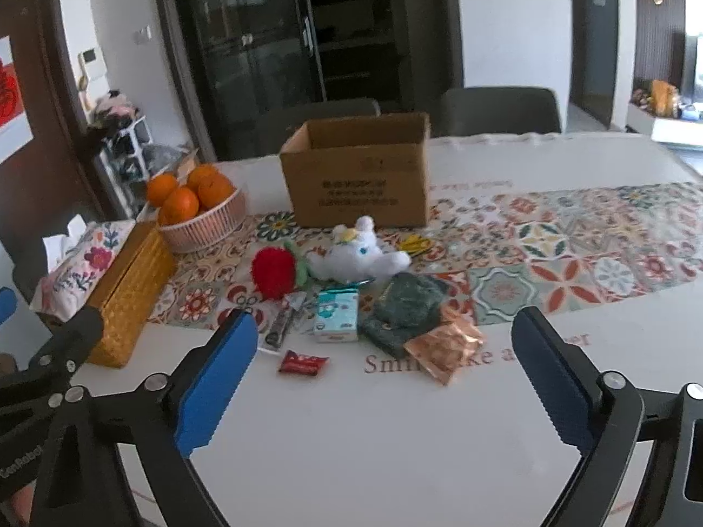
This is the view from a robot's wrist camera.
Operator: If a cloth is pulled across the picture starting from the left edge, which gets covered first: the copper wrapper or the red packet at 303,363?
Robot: the red packet
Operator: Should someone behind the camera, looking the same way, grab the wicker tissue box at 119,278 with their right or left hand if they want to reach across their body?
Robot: right
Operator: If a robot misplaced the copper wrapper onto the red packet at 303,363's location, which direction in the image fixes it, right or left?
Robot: right
